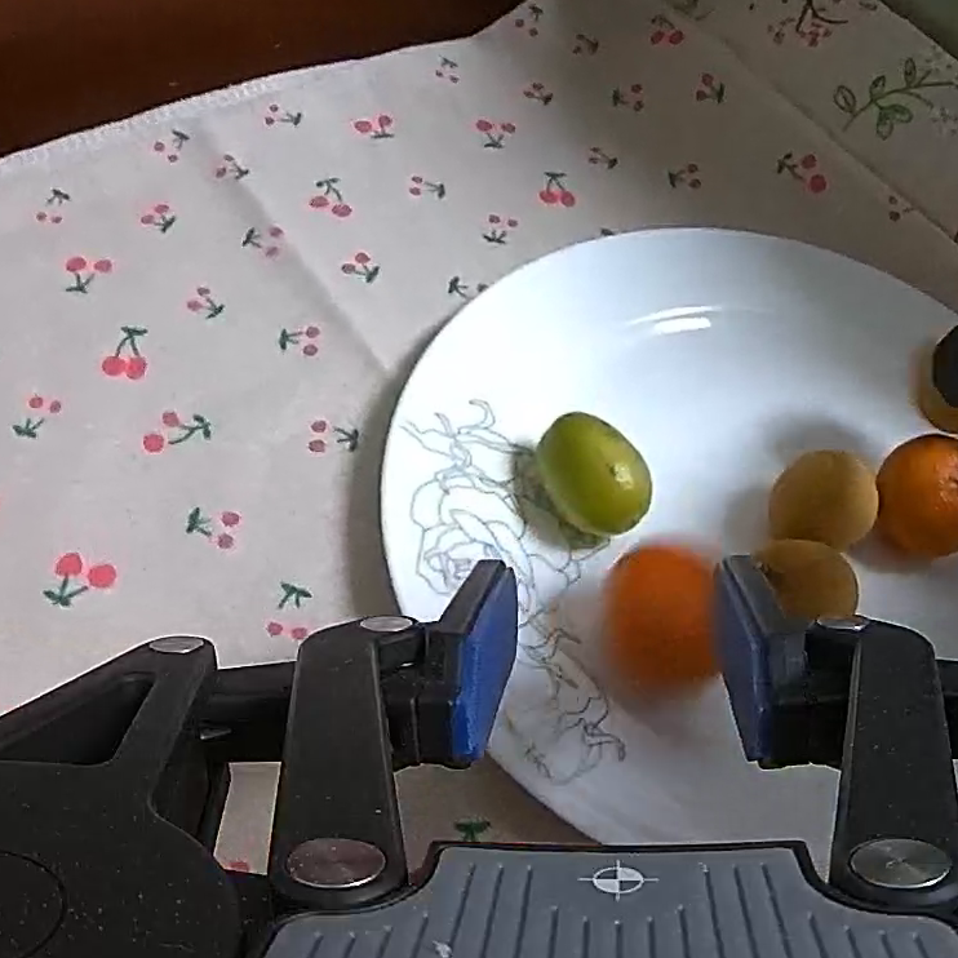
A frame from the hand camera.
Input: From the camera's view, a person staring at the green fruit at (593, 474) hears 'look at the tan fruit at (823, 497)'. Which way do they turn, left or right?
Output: right
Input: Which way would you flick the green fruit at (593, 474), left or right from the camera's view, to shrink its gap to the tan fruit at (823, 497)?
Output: right
